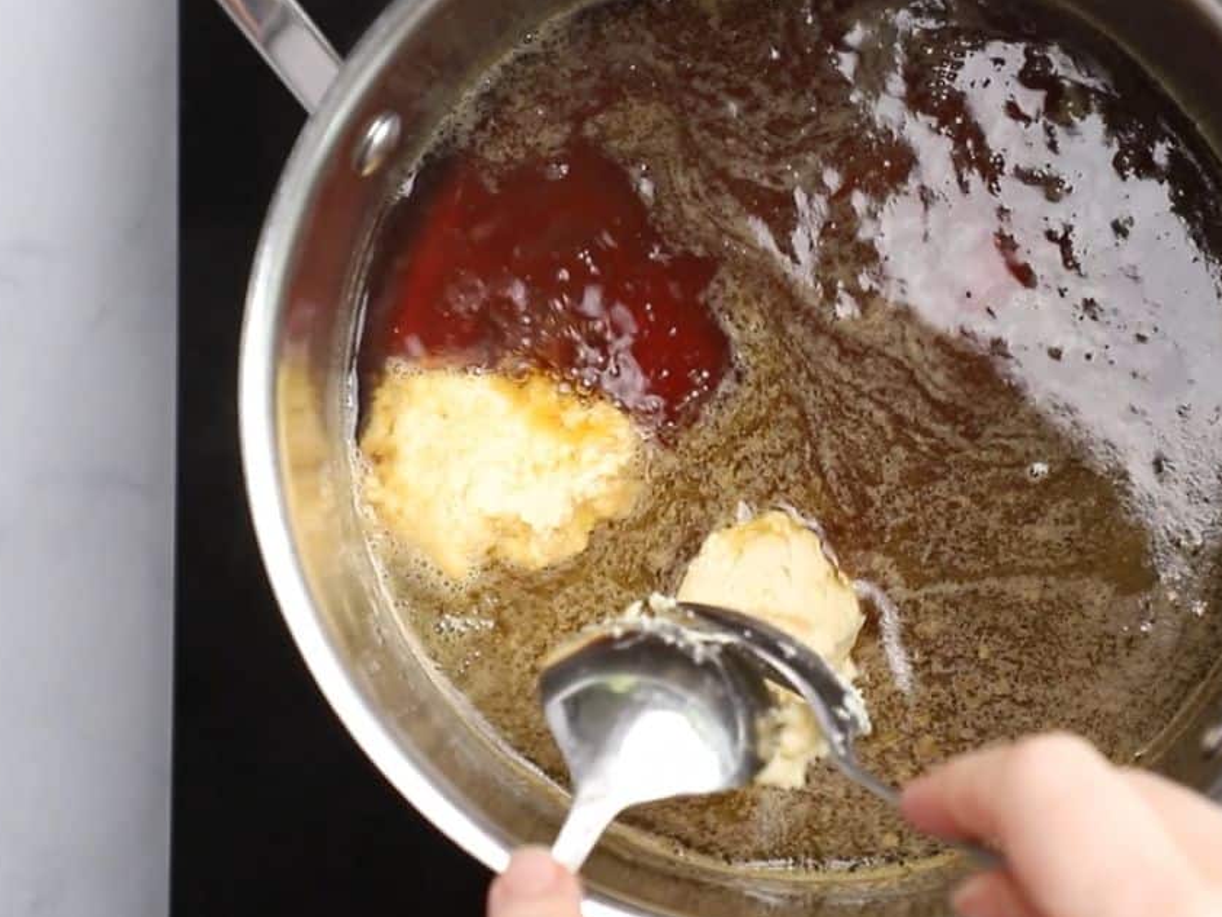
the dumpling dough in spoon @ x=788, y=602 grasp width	34 millimetres
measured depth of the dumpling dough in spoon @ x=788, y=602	428 millimetres
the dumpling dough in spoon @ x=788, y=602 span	53 millimetres
